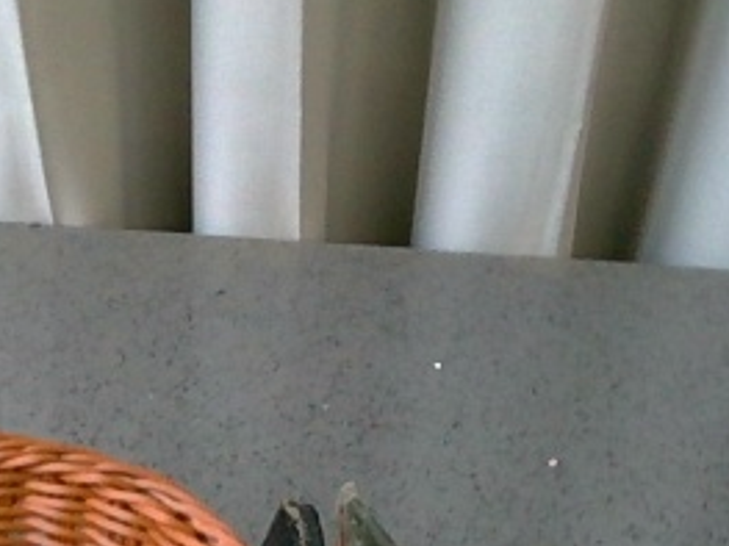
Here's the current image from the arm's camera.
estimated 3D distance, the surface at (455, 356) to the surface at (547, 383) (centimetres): 4.7
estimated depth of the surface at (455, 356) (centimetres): 57.2
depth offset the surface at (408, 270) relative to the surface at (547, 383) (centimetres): 8.6
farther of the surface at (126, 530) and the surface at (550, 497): surface at (550, 497)
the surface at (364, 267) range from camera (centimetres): 64.3
